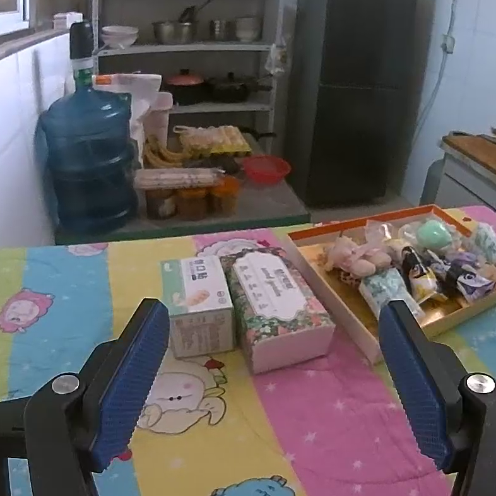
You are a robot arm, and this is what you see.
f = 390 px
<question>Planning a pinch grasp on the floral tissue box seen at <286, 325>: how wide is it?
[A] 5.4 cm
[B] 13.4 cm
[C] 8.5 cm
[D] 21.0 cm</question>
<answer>C</answer>
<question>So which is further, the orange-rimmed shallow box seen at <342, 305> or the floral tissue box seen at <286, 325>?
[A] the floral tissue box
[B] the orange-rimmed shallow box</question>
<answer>B</answer>
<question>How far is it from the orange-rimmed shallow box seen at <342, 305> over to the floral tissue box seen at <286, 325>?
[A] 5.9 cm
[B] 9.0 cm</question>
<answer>B</answer>
